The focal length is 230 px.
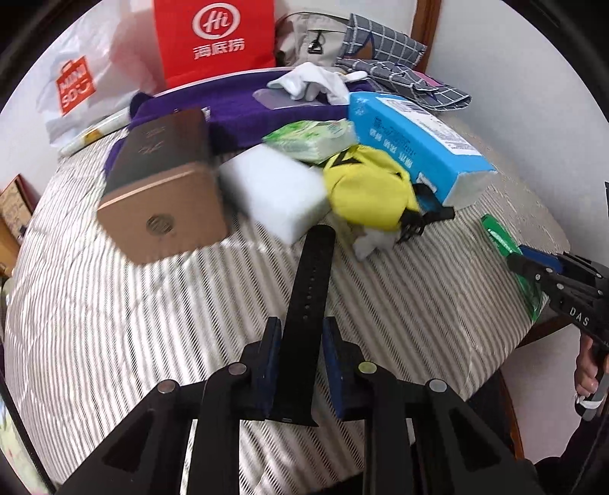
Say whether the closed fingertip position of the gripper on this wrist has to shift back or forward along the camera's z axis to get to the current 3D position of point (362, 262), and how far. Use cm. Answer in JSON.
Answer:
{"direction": "forward", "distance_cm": 2.9}

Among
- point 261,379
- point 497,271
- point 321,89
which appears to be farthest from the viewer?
point 321,89

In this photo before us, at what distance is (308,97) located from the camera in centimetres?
27.7

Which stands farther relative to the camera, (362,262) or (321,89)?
(321,89)

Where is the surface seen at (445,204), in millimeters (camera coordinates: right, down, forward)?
(123, -51, 166)

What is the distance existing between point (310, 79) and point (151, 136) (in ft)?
0.737

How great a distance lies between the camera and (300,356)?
4.59 inches

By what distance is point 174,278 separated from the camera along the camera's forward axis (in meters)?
0.144

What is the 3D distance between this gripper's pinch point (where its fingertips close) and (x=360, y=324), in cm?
3.7

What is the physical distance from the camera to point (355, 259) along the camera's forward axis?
160mm

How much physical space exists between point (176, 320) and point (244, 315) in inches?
1.77

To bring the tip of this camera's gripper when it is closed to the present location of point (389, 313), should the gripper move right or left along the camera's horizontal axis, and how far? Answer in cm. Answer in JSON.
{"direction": "right", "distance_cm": 5.7}

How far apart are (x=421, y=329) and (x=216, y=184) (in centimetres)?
15.7

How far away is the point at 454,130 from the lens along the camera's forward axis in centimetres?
33.0

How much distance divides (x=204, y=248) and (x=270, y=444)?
0.134 meters

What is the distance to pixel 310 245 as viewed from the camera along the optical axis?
155 millimetres

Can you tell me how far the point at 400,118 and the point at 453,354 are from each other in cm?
20.1

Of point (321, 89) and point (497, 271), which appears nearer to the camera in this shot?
point (497, 271)

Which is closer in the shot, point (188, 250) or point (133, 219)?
point (133, 219)

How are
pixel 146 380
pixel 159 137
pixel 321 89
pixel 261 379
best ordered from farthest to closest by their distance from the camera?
pixel 321 89 → pixel 159 137 → pixel 146 380 → pixel 261 379

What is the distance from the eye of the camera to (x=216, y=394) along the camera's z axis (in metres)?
0.063

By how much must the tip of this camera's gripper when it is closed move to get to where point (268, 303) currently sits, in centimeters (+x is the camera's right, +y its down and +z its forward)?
(-2.0, -1.1, 1.0)

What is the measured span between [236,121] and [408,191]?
172mm

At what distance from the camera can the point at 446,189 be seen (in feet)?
0.503

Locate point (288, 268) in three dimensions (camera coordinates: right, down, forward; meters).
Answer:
(-0.008, 0.002, 0.154)

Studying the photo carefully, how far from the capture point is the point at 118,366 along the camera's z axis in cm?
10.9

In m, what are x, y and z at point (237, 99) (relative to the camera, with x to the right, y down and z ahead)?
(-0.099, -0.258, 0.291)
